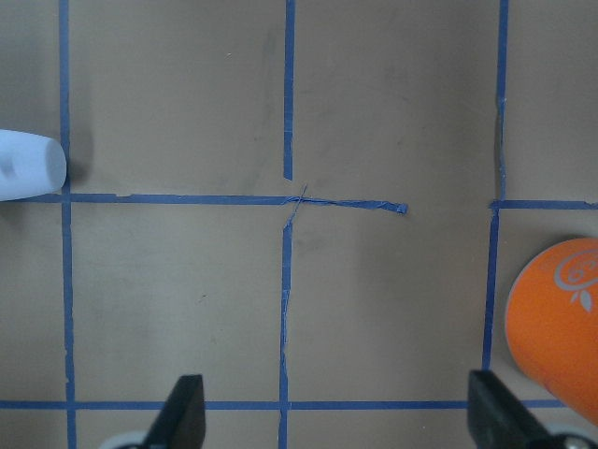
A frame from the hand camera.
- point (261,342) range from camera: 0.500 m.
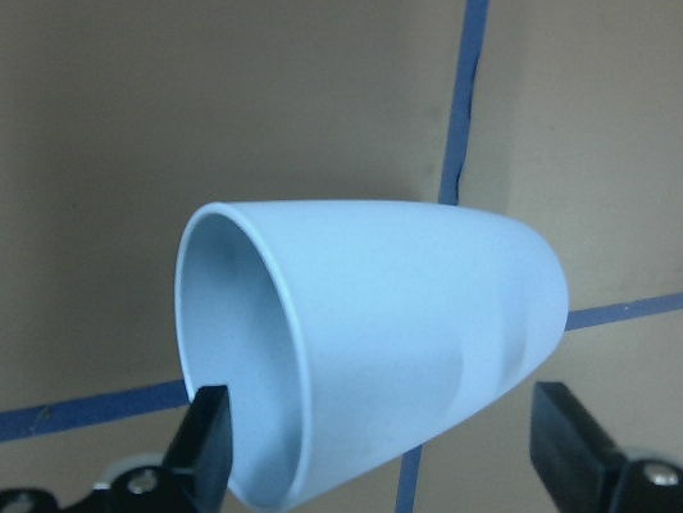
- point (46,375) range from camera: 0.177 m.
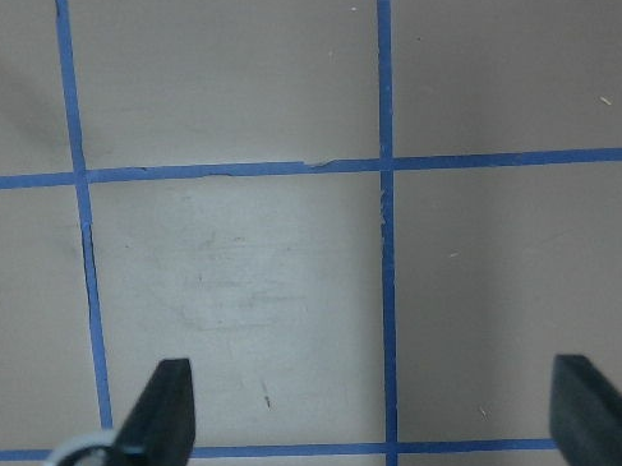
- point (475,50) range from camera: 0.436 m.
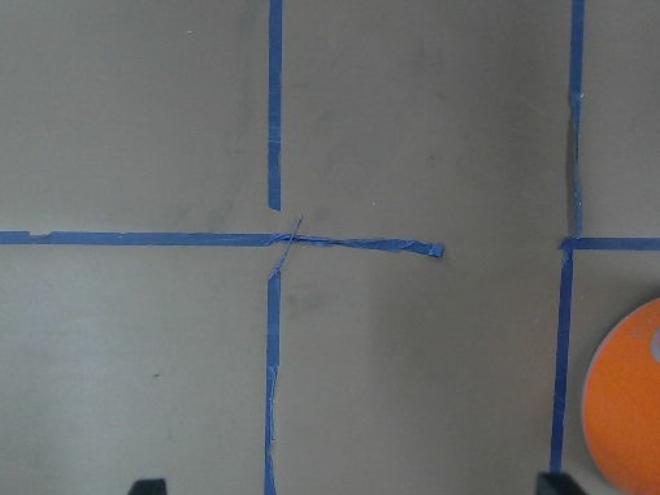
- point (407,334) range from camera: 0.490 m.
